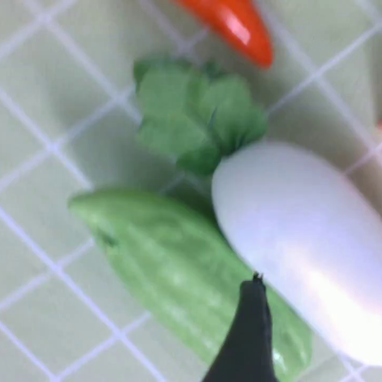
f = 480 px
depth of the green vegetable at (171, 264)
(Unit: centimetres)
approximately 19.9 centimetres

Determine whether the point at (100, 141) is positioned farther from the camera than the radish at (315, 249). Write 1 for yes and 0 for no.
1

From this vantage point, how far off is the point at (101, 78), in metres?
approximately 0.222 metres

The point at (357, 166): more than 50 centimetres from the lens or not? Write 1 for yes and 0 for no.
0

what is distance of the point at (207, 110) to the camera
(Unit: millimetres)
approximately 215 millimetres

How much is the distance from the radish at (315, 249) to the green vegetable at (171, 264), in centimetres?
approximately 5.9 centimetres

